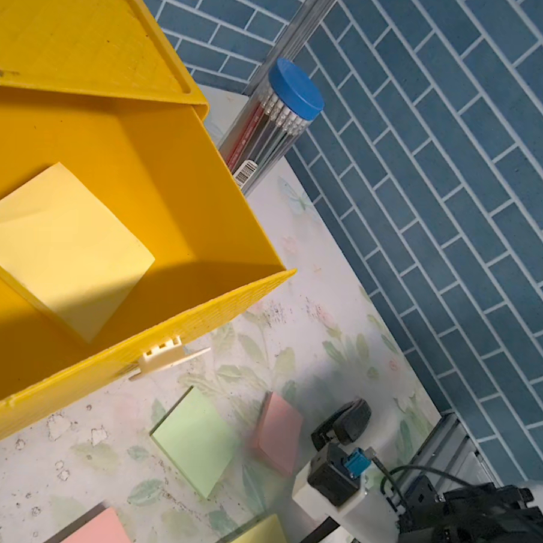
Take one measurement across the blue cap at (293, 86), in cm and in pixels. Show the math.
Physical size: about 6.6 cm
Opposite edges: (272, 66), (319, 112)
Apparent size = sqrt((319 - 272)^2 + (112 - 66)^2) = 66 px
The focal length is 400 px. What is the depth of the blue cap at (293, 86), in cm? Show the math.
Depth = focal length * physical size / apparent size = 400 * 6.6 / 66 = 40.0 cm
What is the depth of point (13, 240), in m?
0.197
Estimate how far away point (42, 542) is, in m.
0.295
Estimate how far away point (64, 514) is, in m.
0.311
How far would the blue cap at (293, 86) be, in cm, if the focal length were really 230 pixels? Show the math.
Depth = focal length * physical size / apparent size = 230 * 6.6 / 66 = 23.0 cm
